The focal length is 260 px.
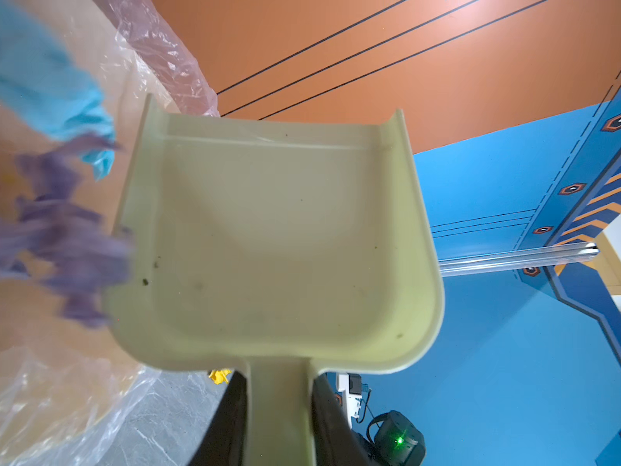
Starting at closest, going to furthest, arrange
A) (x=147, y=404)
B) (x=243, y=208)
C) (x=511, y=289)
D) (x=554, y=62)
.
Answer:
(x=243, y=208) → (x=147, y=404) → (x=554, y=62) → (x=511, y=289)

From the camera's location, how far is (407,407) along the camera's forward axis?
0.923 metres

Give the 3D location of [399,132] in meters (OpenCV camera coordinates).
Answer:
(0.039, -0.042, 0.122)

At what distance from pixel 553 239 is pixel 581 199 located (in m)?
0.215

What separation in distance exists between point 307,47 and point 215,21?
134mm

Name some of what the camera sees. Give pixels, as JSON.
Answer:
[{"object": "pale green dustpan", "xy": [278, 242]}]

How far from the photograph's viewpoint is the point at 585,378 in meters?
0.840

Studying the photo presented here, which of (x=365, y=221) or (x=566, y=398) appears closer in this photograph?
(x=365, y=221)

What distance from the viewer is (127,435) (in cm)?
35.2

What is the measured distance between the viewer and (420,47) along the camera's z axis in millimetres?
394

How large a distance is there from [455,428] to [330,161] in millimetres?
1038

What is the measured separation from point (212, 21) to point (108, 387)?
40.8 centimetres

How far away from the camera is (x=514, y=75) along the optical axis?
17.42 inches

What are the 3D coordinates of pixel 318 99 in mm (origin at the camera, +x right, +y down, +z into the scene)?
(11, -216, 455)

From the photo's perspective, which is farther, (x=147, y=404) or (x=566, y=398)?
(x=566, y=398)

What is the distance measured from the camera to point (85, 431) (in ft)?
0.341

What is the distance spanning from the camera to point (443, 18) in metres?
0.368

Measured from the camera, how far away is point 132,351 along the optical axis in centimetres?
7.2
